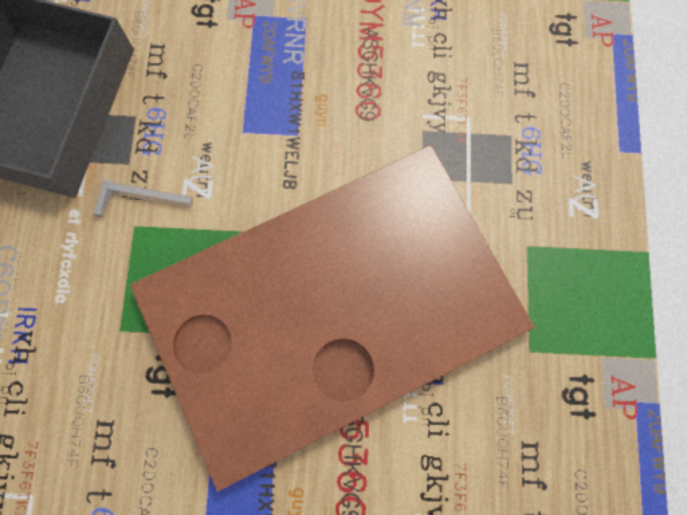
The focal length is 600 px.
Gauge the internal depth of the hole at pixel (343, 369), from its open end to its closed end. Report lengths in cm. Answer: 0.9
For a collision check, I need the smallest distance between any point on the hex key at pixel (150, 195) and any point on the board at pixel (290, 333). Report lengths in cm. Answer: 3.0
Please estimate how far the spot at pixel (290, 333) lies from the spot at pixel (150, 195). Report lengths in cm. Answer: 11.5
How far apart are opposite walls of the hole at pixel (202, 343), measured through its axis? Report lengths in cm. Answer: 3.1
